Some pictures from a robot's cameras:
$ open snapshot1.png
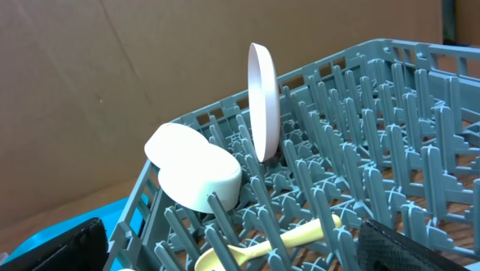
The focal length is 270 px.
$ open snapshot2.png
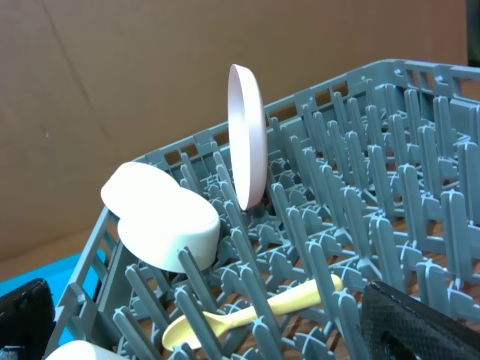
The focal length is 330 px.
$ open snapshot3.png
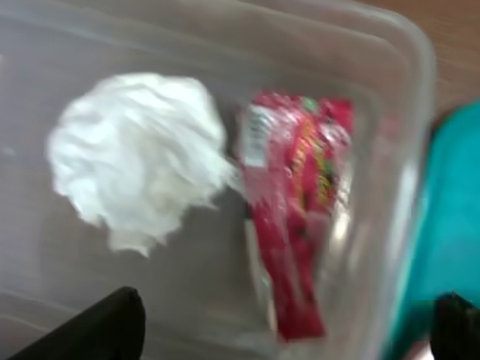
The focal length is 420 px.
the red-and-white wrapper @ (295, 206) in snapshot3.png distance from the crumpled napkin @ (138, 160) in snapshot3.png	9 centimetres
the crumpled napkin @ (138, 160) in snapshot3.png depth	21 centimetres
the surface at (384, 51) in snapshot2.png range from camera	60 centimetres
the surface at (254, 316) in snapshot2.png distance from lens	28 centimetres
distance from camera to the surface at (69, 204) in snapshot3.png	27 centimetres
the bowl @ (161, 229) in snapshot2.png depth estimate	33 centimetres
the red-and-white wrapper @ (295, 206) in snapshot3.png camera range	23 centimetres
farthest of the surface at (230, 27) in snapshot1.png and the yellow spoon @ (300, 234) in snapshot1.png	the surface at (230, 27) in snapshot1.png
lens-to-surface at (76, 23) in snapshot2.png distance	49 centimetres
